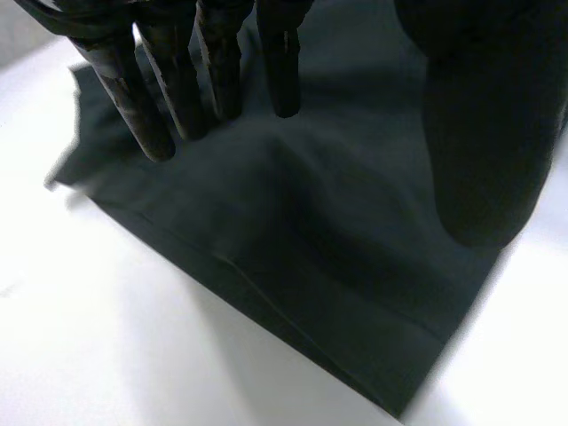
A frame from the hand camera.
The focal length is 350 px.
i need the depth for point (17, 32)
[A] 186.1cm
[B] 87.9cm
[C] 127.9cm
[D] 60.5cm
D
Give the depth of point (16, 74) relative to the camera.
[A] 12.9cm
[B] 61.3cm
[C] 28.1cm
B
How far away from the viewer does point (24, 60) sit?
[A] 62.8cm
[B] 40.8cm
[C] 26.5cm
A
